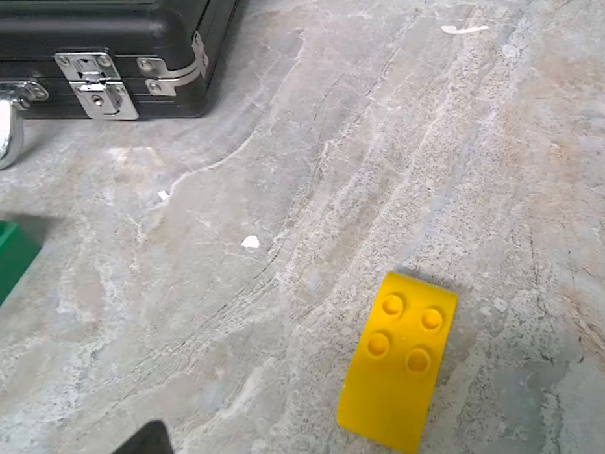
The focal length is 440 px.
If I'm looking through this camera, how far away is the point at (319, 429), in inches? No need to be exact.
approx. 7 in
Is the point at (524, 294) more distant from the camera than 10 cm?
yes
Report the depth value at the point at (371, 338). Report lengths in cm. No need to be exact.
approx. 17 cm
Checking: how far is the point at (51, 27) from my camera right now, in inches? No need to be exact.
approx. 10 in
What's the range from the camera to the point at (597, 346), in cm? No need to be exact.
approx. 17 cm
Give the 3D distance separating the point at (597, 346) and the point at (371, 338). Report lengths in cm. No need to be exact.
approx. 10 cm
